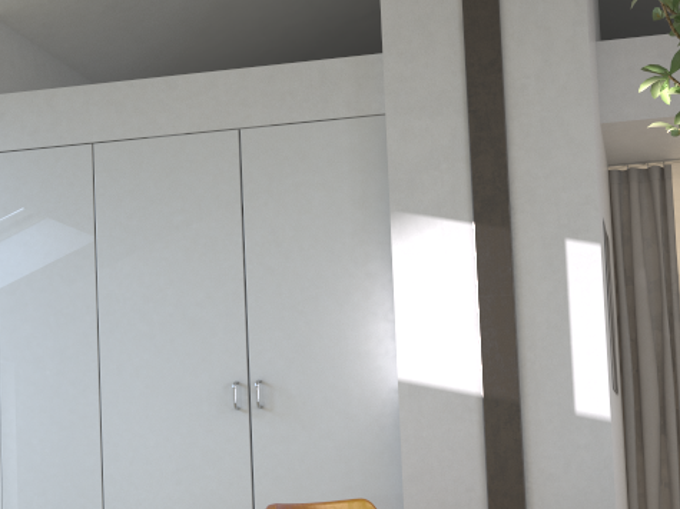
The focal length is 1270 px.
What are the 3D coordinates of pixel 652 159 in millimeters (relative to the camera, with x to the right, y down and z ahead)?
(1551, -473, 6299)

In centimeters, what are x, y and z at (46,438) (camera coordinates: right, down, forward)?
(-122, 77, 533)

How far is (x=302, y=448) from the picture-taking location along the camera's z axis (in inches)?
199

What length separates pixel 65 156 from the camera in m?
5.51

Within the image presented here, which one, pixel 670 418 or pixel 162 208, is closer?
pixel 162 208

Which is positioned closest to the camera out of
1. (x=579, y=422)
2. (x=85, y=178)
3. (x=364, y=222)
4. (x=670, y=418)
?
(x=579, y=422)

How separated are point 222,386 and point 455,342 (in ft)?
3.30

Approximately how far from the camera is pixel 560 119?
4854 millimetres

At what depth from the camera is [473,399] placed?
4.76m

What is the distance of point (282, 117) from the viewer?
5.29 m

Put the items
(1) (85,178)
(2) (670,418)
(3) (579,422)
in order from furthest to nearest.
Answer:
(2) (670,418) > (1) (85,178) > (3) (579,422)

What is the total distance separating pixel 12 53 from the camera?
5.85 meters

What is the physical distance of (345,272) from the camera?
5.12 metres

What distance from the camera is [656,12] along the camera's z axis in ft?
8.49

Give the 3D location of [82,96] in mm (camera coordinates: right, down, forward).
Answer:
(-1077, -655, 5530)

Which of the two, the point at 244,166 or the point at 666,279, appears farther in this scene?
the point at 666,279

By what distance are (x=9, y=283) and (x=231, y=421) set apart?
3.75ft

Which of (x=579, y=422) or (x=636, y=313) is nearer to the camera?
(x=579, y=422)

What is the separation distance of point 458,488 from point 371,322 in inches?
30.3

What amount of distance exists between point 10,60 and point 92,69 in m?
0.73

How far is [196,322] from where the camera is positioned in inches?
207

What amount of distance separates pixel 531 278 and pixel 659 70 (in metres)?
2.25

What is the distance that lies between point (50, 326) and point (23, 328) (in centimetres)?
12
